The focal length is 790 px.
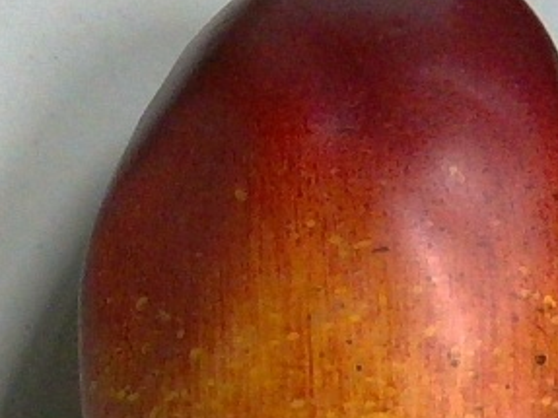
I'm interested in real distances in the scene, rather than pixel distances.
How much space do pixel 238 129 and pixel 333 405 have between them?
0.03 metres

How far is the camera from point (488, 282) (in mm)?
70

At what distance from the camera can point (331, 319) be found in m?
0.07

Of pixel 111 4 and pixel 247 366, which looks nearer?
pixel 247 366

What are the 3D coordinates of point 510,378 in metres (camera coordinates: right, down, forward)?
(0.020, 0.015, 0.067)

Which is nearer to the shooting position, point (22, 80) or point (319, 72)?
point (319, 72)

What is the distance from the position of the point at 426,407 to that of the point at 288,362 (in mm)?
12

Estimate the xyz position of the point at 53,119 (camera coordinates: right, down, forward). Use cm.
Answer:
(-3.8, -1.5, 13.4)

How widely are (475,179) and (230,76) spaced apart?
26 mm

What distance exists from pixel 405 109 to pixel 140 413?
0.04 metres

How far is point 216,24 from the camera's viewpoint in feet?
0.30

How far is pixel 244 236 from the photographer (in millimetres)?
70

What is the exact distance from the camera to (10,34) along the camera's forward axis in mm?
139

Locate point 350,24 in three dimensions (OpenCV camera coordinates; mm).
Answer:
(7, -18, 80)

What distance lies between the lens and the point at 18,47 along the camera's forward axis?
0.14 meters

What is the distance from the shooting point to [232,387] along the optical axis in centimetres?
6.6

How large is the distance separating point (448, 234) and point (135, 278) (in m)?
0.03

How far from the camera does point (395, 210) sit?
0.07 m

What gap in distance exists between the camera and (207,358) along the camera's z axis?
0.07 metres
